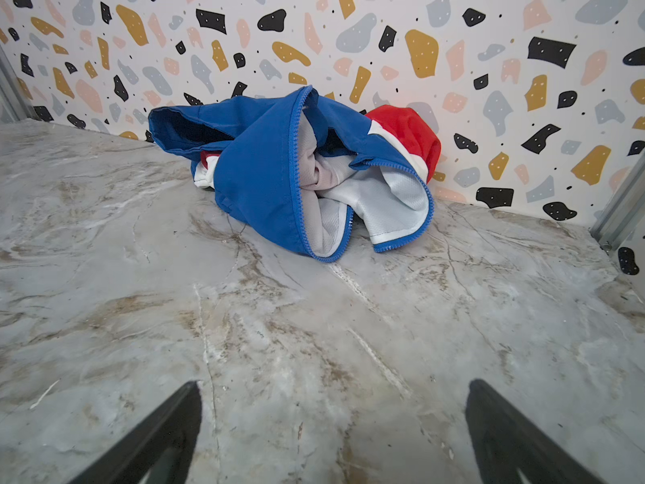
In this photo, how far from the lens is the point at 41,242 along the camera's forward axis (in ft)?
1.04

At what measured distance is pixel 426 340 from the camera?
23.5 cm

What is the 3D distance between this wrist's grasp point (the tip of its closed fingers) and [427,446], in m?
0.13

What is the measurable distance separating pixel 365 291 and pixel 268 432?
0.470 feet

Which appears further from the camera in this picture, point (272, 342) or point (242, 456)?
point (272, 342)

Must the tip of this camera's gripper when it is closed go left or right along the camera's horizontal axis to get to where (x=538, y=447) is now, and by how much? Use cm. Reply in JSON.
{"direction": "right", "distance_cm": 4.8}

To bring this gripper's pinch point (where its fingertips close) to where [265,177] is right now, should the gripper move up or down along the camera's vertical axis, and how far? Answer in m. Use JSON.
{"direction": "up", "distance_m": 0.108}

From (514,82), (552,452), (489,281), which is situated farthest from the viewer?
(514,82)

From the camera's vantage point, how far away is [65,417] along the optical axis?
186mm

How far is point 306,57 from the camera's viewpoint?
16.98 inches

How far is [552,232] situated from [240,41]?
0.56 m

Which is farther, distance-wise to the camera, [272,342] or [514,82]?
[514,82]

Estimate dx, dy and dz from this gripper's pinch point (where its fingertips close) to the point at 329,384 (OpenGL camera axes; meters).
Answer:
(0.002, -0.051, -0.110)

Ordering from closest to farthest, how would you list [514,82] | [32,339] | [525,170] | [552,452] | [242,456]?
[552,452], [242,456], [32,339], [514,82], [525,170]

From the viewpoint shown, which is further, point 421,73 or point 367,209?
point 421,73

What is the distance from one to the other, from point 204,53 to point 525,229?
0.58 m

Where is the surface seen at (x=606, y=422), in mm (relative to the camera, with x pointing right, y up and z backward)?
(206, -122, -187)

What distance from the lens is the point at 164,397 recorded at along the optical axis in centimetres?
19.6

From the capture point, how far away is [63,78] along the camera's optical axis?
1.952 feet

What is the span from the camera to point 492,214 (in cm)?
40.4

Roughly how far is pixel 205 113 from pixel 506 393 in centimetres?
43.8

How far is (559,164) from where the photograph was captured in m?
0.39

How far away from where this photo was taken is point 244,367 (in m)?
0.21

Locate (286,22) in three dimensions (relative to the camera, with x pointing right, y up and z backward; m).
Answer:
(-0.055, 0.315, -0.417)

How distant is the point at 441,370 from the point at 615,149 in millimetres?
412

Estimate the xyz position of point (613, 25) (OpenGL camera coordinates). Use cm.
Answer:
(34.8, 24.2, -30.4)

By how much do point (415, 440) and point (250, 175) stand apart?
0.25 metres
